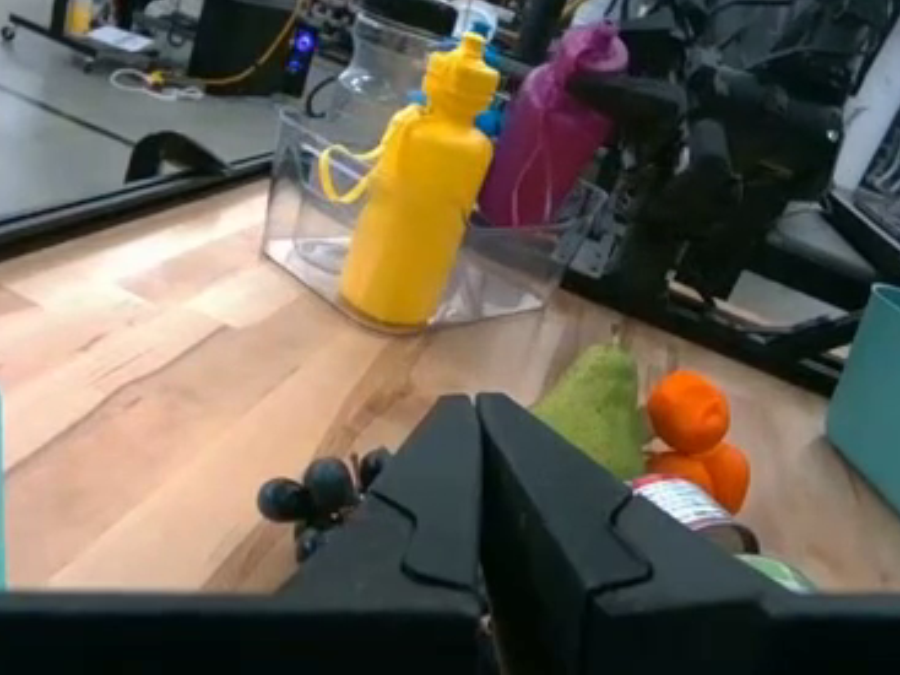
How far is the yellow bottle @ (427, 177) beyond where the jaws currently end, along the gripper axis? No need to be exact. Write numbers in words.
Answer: Fifteen inches
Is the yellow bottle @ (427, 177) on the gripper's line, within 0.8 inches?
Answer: No
